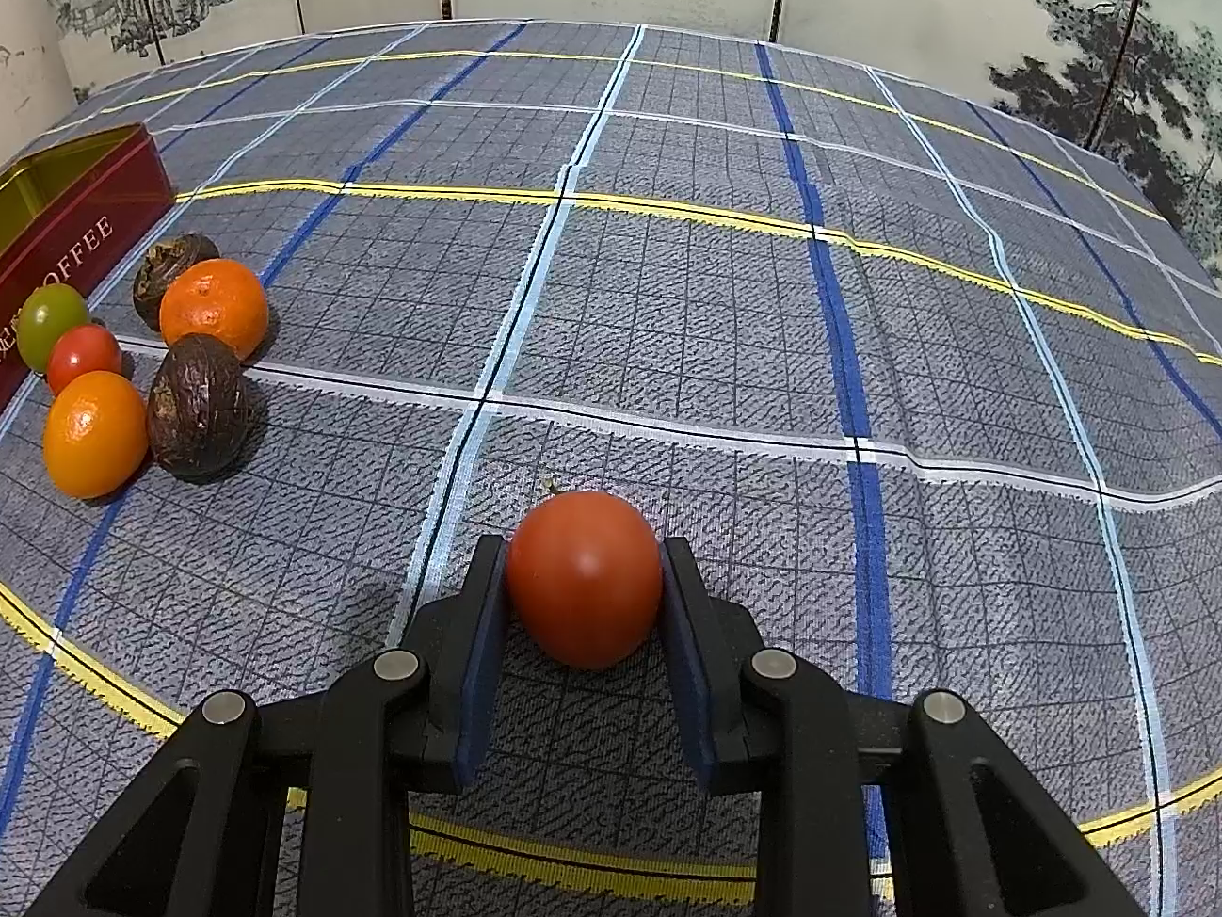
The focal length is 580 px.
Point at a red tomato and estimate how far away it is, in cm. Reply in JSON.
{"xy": [581, 565], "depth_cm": 9.8}
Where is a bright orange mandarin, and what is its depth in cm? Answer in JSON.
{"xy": [219, 297], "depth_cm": 15.1}
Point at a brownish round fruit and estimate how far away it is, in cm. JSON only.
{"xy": [199, 394], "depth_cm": 12.6}
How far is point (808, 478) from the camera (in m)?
0.142
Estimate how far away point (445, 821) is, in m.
0.091
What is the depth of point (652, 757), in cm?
10.0
